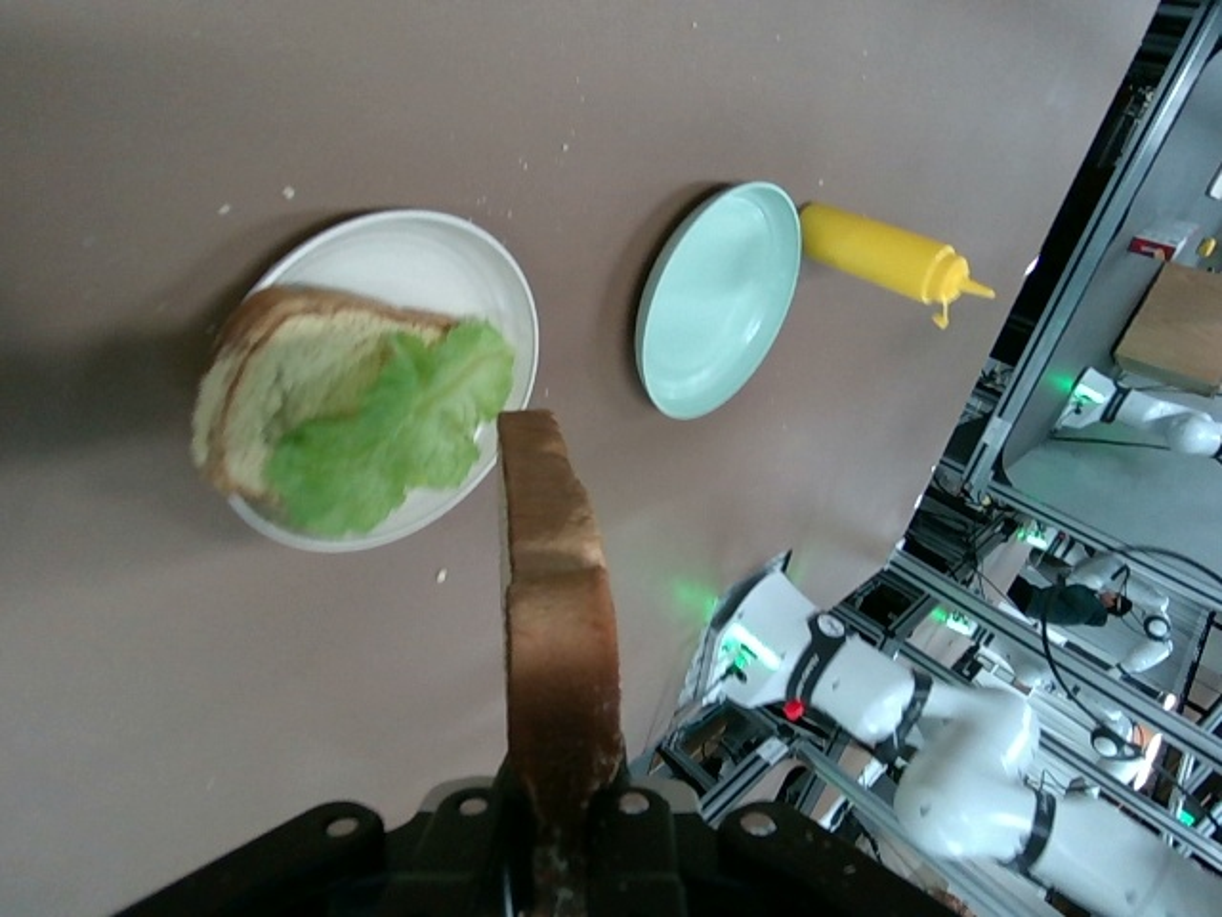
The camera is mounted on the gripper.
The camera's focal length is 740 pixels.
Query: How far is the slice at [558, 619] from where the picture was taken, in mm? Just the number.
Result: 115
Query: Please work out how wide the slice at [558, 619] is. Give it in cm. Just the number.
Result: 1.7
